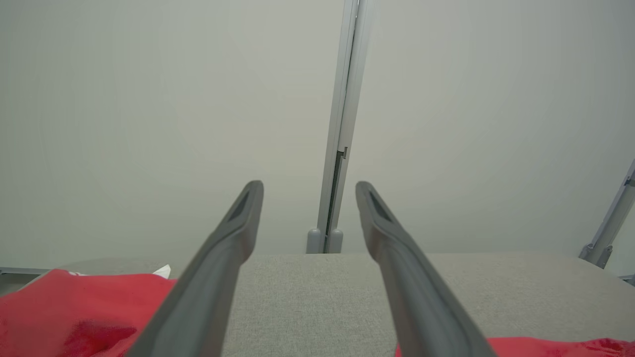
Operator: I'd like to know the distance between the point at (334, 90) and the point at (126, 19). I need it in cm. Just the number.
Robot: 49.1
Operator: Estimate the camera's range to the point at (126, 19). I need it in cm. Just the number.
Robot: 50.8
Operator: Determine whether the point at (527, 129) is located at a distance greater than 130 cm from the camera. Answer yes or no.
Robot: no
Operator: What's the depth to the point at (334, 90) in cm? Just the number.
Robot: 61.4
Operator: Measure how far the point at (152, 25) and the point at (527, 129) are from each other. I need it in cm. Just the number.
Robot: 102.1
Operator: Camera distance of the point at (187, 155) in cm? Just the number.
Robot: 62.3
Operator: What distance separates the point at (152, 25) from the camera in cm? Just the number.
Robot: 51.9
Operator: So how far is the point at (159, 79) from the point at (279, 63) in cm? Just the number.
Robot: 28.0
